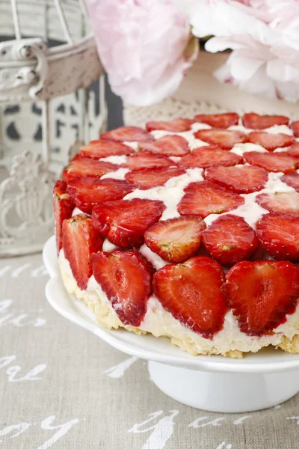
Q1. From the camera, how far is the surface at [282, 30]? Answer in centimeters. Round it.
A1. 60

Q2. From the camera, how far is the red strawberry slice located at [193, 294]? Answer in centimeters. Round it.
A2. 47

Q3. From the camera, how far is the surface at [155, 309]? Answer in centimeters. Round it.
A3. 49

Q4. From the camera, how far is the surface at [167, 372]? Answer in centimeters. Round it.
A4. 55

